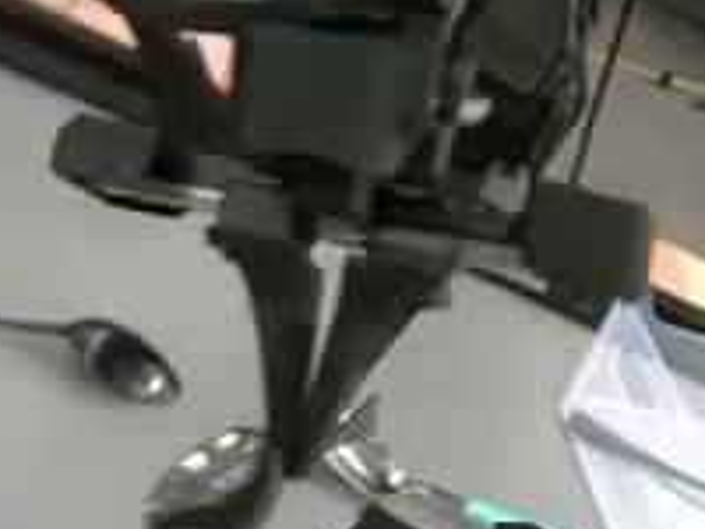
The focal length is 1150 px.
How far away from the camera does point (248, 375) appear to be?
21.24 inches

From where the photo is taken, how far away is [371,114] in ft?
0.976

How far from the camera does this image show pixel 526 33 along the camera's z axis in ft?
1.935

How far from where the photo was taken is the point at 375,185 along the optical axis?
1.127 ft

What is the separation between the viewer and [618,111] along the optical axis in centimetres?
369.6

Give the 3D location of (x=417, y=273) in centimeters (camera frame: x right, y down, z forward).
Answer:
(1.9, 0.3, 34.1)

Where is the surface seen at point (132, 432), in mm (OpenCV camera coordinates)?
(-92, 71, 478)

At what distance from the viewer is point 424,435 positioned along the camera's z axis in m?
0.558

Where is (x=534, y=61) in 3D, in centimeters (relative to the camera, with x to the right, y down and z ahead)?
(9.2, -10.1, 59.5)

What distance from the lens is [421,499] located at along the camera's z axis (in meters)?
0.519

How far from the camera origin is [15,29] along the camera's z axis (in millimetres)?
676

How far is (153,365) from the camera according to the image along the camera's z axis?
1.673ft

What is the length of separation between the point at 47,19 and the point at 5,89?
0.064m

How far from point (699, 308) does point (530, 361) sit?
181 mm

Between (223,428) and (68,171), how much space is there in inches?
7.10

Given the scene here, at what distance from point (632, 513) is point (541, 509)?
0.059 meters

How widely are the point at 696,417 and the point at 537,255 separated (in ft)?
1.250
